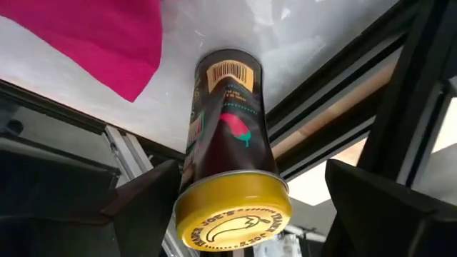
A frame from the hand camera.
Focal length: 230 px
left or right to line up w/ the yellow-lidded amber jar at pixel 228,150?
I'd say left.
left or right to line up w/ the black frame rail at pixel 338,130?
I'd say right.
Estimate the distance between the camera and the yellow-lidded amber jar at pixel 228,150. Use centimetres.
Approximately 9.7 cm.
